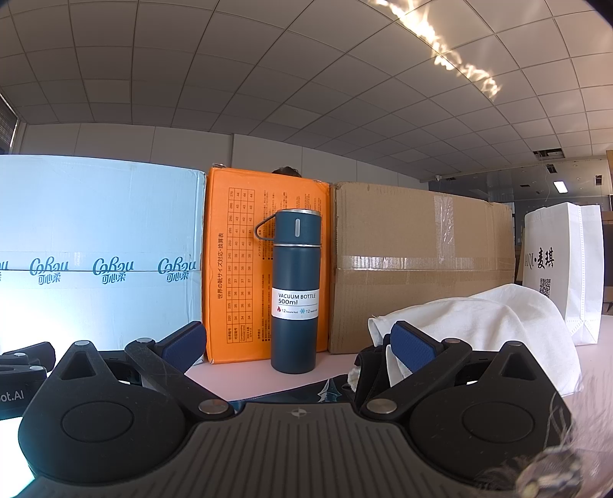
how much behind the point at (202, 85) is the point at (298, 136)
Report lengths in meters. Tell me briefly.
The point at (298, 136) is farther by 1.48 meters.
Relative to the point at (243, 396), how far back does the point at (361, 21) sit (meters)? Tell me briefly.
The point at (361, 21) is farther by 1.28 meters.
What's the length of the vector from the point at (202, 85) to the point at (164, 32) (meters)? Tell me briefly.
About 0.94 meters apart.
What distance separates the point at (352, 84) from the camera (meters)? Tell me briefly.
Looks like 2.54 meters.
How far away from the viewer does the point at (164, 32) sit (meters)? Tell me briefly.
Roughly 1.60 meters.
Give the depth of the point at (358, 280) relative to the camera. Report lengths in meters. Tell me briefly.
I'd say 0.44 meters.
